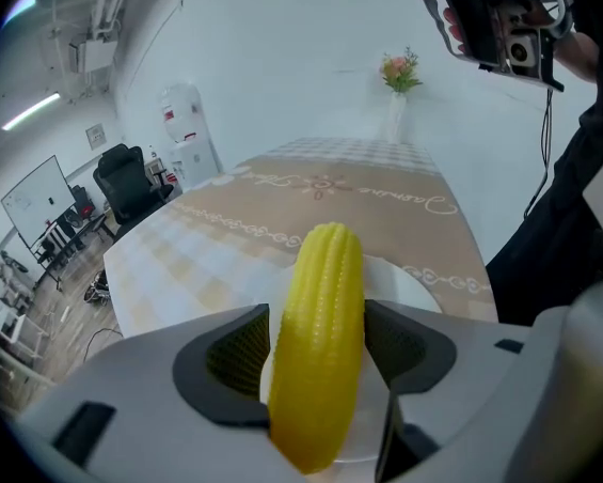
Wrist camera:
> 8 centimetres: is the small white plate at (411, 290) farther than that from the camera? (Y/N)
Y.
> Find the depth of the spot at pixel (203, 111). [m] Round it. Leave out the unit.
0.95
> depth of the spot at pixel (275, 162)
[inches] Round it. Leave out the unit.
18
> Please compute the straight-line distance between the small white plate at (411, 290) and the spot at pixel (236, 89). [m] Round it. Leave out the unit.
1.28
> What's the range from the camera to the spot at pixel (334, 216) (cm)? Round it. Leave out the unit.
23
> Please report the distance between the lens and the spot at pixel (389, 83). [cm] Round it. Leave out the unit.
37
